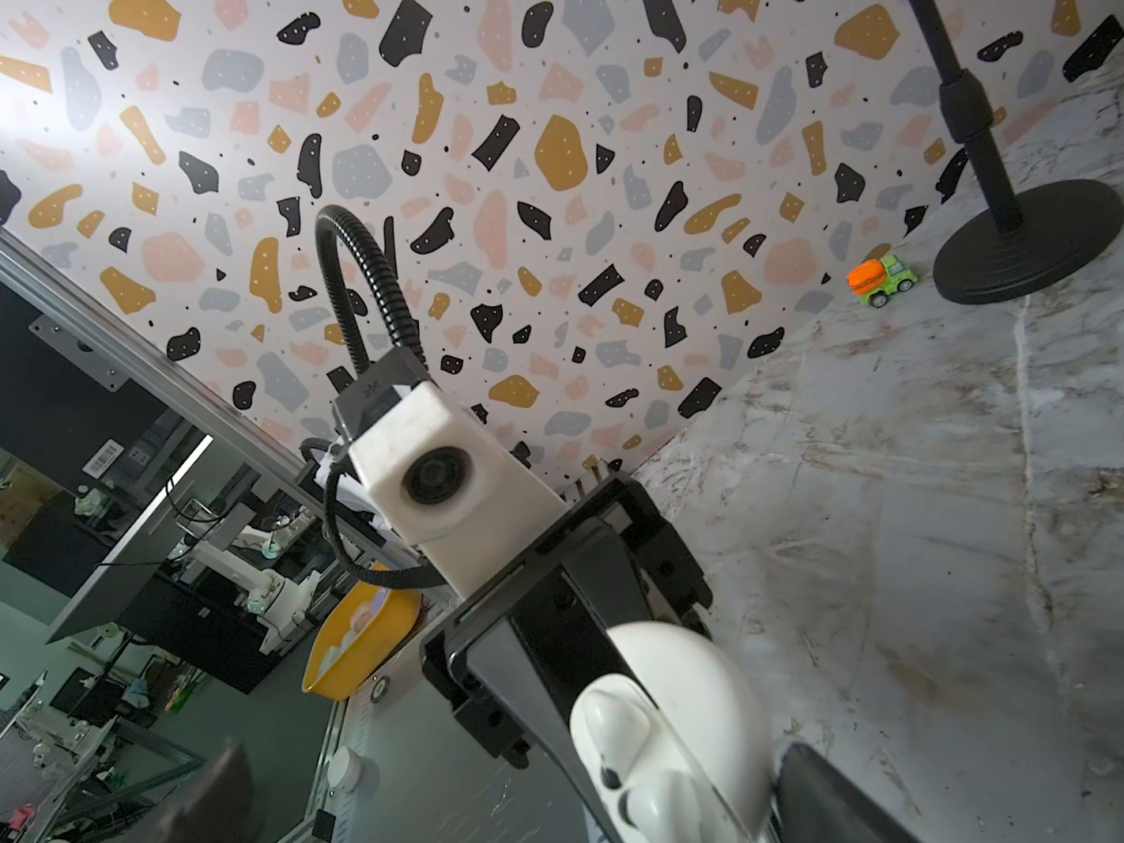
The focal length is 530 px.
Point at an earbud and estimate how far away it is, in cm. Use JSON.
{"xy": [616, 723], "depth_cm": 11.8}
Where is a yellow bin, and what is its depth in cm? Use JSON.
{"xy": [375, 644], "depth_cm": 81.4}
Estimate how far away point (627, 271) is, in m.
0.629
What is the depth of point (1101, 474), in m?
0.310
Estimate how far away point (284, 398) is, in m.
0.667
